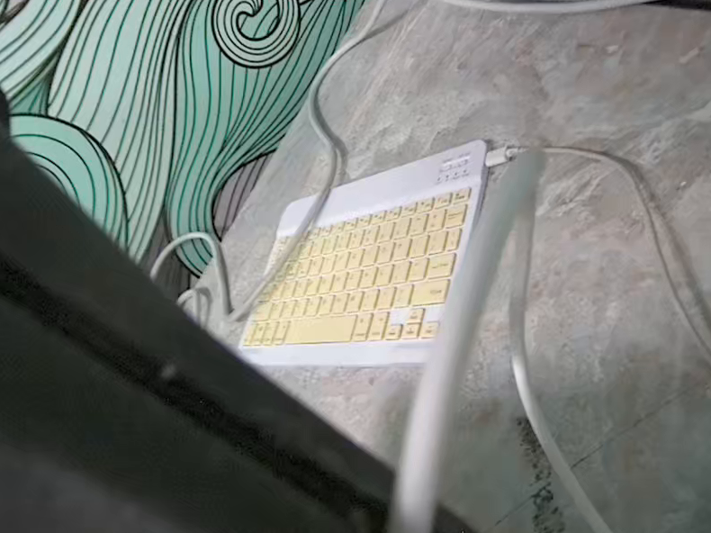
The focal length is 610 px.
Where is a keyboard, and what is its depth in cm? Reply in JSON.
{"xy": [357, 305], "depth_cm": 43.2}
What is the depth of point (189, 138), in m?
0.694
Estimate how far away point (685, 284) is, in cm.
26.7
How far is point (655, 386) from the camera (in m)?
0.256
